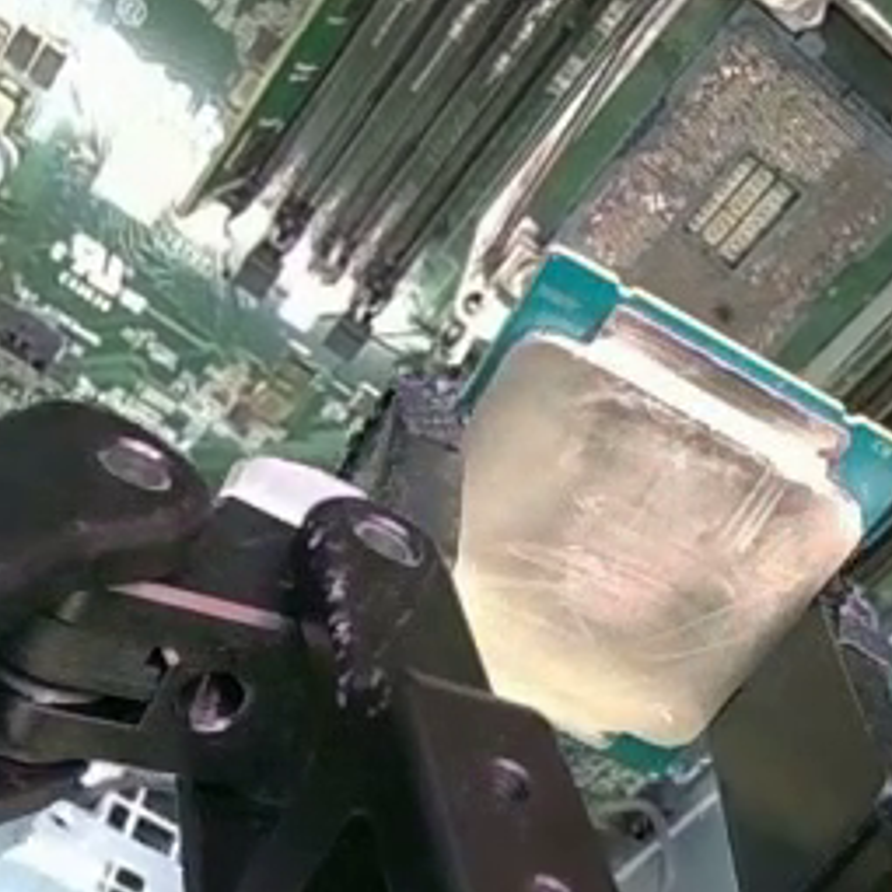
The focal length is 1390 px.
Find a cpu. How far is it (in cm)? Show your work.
Location: (641, 529)
Edges: (465, 429), (792, 618)
Apparent size = sqrt((792 - 465)^2 + (618 - 429)^2) = 378 px
Actual size: about 4.1 cm
Depth = focal length * actual size / apparent size = 1390 * 4.1 / 378 = 15.1 cm
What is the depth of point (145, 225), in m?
0.271
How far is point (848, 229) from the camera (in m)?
0.266
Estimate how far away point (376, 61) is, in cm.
24.9
